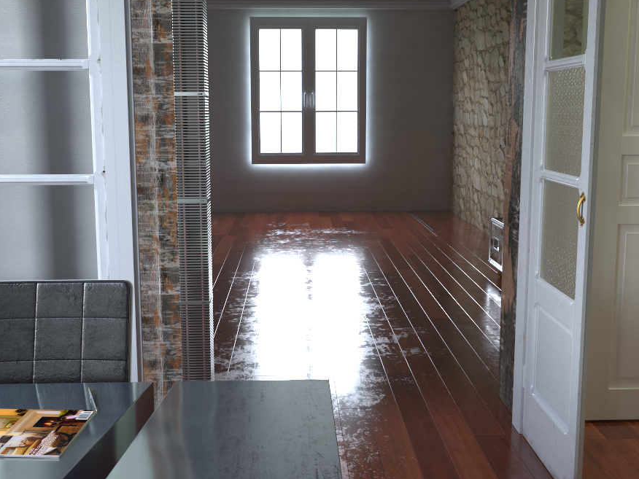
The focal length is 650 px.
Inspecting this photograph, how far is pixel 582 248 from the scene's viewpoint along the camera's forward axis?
7.43 ft

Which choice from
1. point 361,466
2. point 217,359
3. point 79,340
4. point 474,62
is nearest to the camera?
point 79,340

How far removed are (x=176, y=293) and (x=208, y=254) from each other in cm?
21

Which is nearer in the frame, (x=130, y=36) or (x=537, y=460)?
(x=130, y=36)

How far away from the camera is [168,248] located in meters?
2.49

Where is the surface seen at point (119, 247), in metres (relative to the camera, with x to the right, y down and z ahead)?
(-0.77, 0.03, 2.48)

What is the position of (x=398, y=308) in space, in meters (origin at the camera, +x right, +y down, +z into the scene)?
(0.57, 0.49, 4.74)

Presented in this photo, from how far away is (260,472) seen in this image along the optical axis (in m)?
1.42

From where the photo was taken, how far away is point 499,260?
537 cm

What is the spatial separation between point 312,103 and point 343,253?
2.95 m

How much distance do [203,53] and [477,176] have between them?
5.90 m

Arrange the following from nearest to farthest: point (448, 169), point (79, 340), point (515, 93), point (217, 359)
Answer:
1. point (79, 340)
2. point (515, 93)
3. point (217, 359)
4. point (448, 169)

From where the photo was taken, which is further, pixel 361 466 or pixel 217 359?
pixel 217 359

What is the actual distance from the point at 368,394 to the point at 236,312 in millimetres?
1562

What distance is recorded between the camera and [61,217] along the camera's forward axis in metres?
2.81

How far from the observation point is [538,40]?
2583 mm

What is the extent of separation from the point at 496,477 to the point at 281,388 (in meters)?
1.23

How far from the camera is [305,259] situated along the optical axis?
625cm

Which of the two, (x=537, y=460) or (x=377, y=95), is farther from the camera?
(x=377, y=95)

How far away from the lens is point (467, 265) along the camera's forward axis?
6.02 m

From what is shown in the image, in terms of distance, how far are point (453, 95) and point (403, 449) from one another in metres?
6.84

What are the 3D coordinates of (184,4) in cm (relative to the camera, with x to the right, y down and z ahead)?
(-49, -85, 228)

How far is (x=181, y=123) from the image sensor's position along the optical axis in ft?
7.74
